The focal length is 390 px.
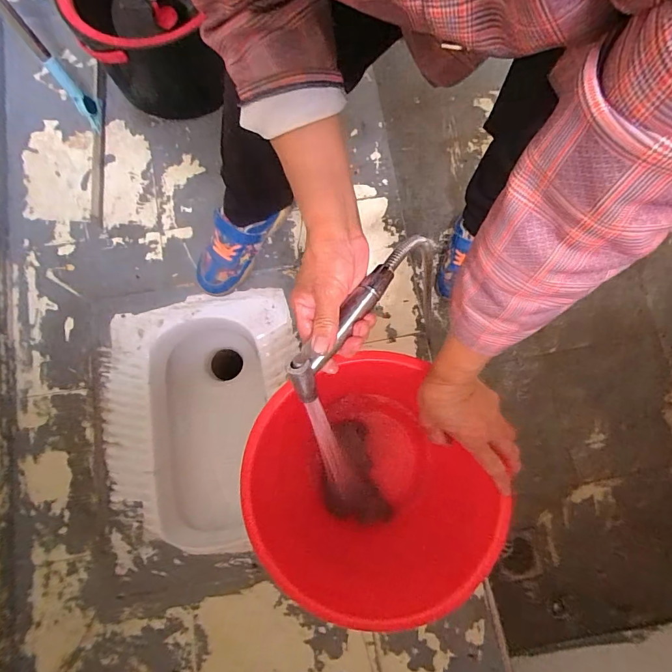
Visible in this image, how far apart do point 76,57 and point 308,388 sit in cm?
98.9

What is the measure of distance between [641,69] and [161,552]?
835 mm

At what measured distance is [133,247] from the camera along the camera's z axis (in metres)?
0.782

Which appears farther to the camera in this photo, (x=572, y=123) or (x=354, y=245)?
(x=354, y=245)

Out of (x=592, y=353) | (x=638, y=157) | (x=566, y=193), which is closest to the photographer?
(x=638, y=157)

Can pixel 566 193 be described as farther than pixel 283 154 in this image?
No

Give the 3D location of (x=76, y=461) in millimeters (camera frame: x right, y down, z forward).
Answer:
(-475, 230, 715)

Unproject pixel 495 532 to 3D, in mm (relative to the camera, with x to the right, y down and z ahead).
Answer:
(177, 218, 432)

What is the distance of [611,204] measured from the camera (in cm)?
20.0

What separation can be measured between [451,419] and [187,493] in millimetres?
569

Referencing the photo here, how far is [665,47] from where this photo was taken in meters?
0.145

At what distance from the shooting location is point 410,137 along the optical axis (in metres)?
1.035

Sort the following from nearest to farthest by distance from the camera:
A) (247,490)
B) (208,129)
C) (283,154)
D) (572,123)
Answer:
(572,123) < (283,154) < (247,490) < (208,129)

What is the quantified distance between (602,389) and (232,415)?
2.890 ft

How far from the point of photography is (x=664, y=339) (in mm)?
965

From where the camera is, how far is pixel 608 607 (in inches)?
32.82

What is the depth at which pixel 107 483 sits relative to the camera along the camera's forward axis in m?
0.721

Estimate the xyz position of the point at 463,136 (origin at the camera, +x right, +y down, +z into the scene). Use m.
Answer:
(0.336, -0.527, 1.031)

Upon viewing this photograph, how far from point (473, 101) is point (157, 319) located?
979mm

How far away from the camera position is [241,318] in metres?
0.780

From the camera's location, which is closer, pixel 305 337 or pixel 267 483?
pixel 305 337

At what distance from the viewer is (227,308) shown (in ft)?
2.571

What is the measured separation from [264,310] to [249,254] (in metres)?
0.112
